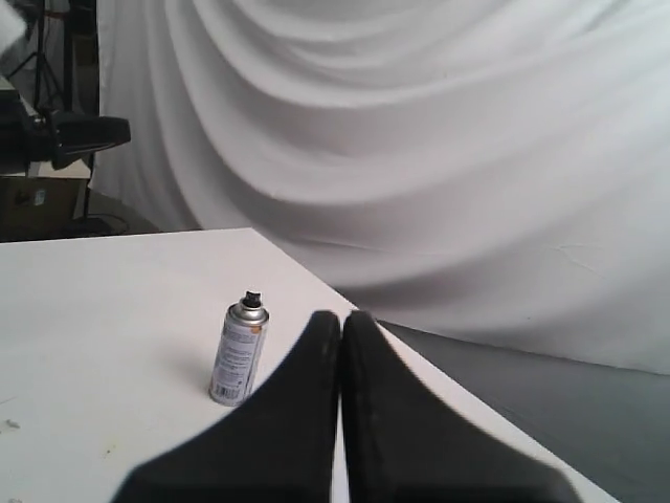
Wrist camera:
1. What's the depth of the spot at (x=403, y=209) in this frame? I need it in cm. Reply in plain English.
In camera coordinates, the spot at (x=403, y=209) has a depth of 128.2 cm.
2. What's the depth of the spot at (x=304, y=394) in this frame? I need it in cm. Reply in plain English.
In camera coordinates, the spot at (x=304, y=394) has a depth of 7.9 cm.
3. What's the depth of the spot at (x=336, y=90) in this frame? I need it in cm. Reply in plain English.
In camera coordinates, the spot at (x=336, y=90) has a depth of 138.8 cm.
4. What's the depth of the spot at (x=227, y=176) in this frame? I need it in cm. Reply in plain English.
In camera coordinates, the spot at (x=227, y=176) has a depth of 180.4 cm.
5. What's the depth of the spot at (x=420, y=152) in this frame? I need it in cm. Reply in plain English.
In camera coordinates, the spot at (x=420, y=152) has a depth of 124.1 cm.
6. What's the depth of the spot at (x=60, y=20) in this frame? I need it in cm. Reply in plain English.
In camera coordinates, the spot at (x=60, y=20) has a depth of 387.5 cm.
